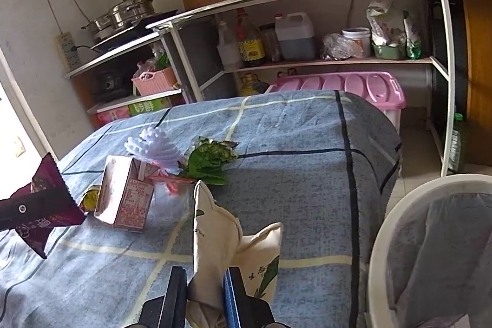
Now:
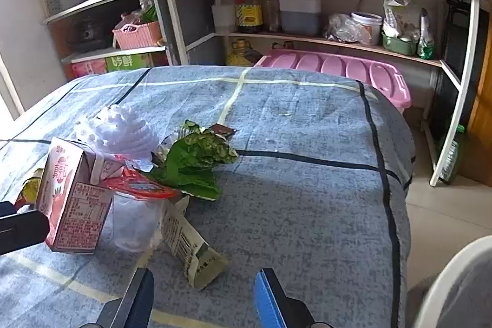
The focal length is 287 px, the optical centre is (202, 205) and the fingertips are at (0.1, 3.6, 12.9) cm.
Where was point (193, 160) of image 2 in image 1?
[206, 162]
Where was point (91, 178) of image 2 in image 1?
[138, 176]
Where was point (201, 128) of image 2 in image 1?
[210, 140]
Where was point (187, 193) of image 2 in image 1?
[204, 182]
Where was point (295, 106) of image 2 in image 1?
[283, 119]
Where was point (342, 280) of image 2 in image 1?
[312, 218]
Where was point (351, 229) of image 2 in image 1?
[320, 188]
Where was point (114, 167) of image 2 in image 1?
[153, 169]
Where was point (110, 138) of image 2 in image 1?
[149, 148]
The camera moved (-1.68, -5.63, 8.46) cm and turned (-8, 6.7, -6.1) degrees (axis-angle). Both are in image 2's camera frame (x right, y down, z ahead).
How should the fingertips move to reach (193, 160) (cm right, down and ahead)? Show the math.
Match in image 1: (206, 162)
Lens distortion: small
With the camera's turn undone = (206, 162) rotated by (8, -6.7, 6.1) degrees = (179, 118)
Parallax in y = 118 - 160 = -42 px
Pixels from centre = 118 - 205 = -87 px
Depth = (focal length × move down - pixels from centre × move ahead) / parallax = (287 × (-5.63) - (-87) × 8.46) / (-42) = (-1615.81 - (-736.02)) / (-42) = -879.79 / (-42) = 20.9 cm
Right of the camera = (x - centre x) × depth / focal length = (193 - 202) × 20.9 / 287 = -0.7 cm
Down from the camera = (y - centre y) × depth / focal length = (160 - 205) × 20.9 / 287 = -3.3 cm
From the fingertips = (right, down, depth) - fingertips = (-0.7, -3.3, 20.9) - (0.1, 3.6, 12.9) = (-0.8, -6.9, 8.0) cm
Between the fingers? no
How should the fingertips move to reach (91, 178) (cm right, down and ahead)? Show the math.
Match in image 1: (138, 176)
Lens distortion: small
With the camera's turn undone = (138, 176) rotated by (8, -6.7, 6.1) degrees = (105, 124)
Parallax in y = 124 - 178 = -54 px
Pixels from centre = 124 - 205 = -81 px
Depth = (focal length × move down - pixels from centre × move ahead) / parallax = (287 × (-5.63) - (-81) × 8.46) / (-54) = (-1615.81 - (-685.26)) / (-54) = -930.55 / (-54) = 17.2 cm
Right of the camera ≈ -7.1 cm
Down from the camera ≈ -1.8 cm
From the fingertips = (right, down, depth) - fingertips = (-7.1, -1.8, 17.2) - (0.1, 3.6, 12.9) = (-7.2, -5.4, 4.3) cm
Between the fingers? no
